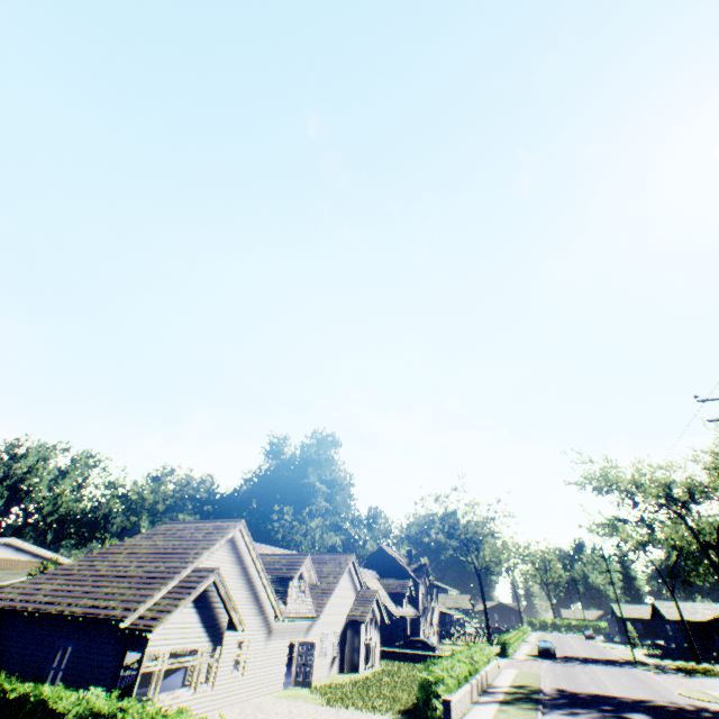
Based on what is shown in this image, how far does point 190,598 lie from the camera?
47.7 feet

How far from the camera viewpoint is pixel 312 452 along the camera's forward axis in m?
75.5

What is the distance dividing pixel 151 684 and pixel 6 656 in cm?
657

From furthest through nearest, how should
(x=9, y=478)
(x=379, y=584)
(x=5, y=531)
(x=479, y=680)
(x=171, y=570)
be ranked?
1. (x=5, y=531)
2. (x=9, y=478)
3. (x=379, y=584)
4. (x=479, y=680)
5. (x=171, y=570)

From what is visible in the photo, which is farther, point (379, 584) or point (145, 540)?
point (379, 584)

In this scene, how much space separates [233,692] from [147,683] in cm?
423

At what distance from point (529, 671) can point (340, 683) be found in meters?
18.9

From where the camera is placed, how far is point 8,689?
11188 millimetres

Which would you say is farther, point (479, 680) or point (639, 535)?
point (639, 535)

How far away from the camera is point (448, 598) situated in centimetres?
7400

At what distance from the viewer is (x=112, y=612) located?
45.2 ft

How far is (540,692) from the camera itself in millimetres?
23062

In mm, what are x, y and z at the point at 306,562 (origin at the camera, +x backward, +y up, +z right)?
(-24578, -13864, -3648)

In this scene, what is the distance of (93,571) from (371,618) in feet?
72.9

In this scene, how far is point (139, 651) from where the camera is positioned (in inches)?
520

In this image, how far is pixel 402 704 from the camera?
18625 millimetres

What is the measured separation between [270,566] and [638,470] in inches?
1525

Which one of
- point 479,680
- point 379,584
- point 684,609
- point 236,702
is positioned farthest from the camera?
point 684,609

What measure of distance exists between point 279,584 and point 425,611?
109ft

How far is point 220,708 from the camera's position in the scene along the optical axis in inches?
656

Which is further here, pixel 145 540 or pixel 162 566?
pixel 145 540

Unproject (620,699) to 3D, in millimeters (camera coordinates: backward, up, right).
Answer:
(-22891, -21639, 16631)

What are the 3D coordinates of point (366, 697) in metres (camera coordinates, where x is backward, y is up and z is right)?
(-20.09, -18.87, 0.41)
